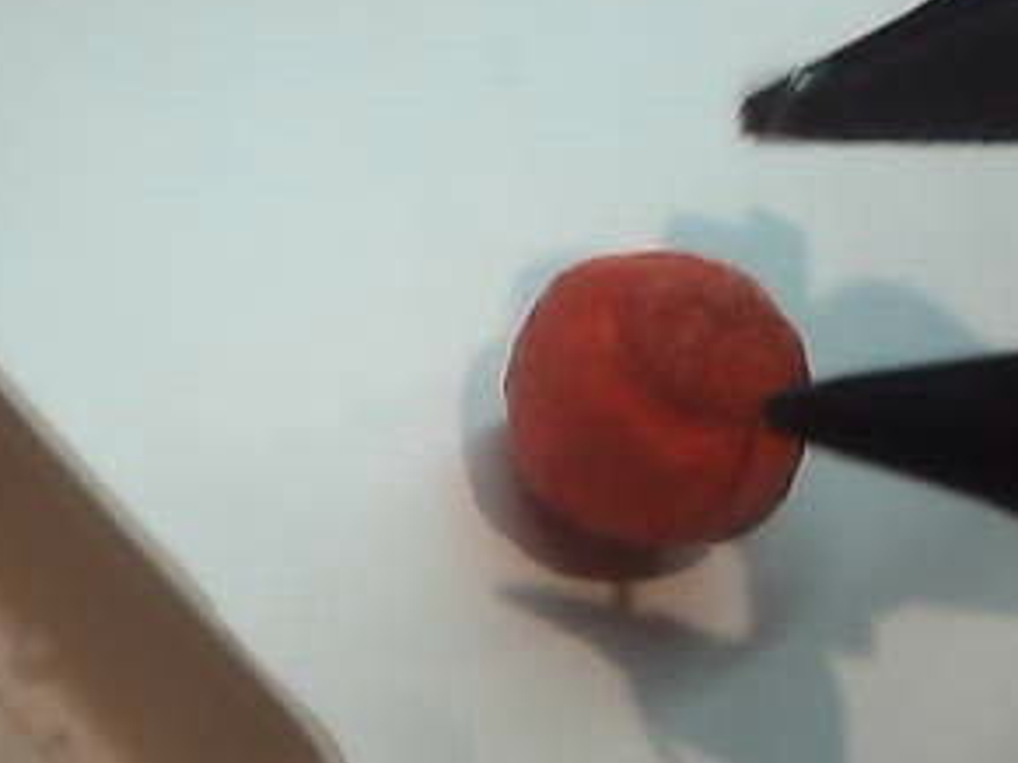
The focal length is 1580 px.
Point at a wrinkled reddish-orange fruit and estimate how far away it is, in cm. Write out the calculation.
Position in the image: (648, 358)
Edges: (655, 253), (655, 547)
Size in pixels = 547 - 253 = 294 px
Actual size ≈ 7.0 cm
Depth = focal length × actual size / size in pixels = 1580 × 7.0 / 294 = 37.6 cm
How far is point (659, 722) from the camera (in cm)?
38.8
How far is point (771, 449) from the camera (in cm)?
36.6
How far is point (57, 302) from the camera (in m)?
0.407
